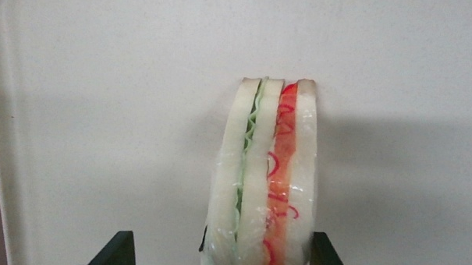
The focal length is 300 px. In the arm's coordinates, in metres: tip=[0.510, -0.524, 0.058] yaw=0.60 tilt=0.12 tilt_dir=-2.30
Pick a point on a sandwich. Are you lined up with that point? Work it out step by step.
Sandwich: pixel (264, 206)
Going straight down, the gripper lands at: (224, 236)
Error right in the picture ≈ 0.023 m
Error up in the picture ≈ 0.028 m
Picture right, in the arm's axes = (cos(yaw), sin(yaw)) = (cos(0.60), sin(0.60)) = (0.825, 0.565)
Picture up, in the arm's axes = (-sin(yaw), cos(yaw)) = (-0.565, 0.825)
Move = error right * picture right + error up * picture up = 0.023 * (0.825, 0.565) + 0.028 * (-0.565, 0.825) = (0.003, 0.036) m
New position = tip + move = (0.510, -0.524) + (0.003, 0.036) = (0.513, -0.488) m
Length of the move = sqrt(0.003^2 + 0.036^2) = 0.036 m
Lined up (within 0.02 m)? 0.036 >= 0.02, so no
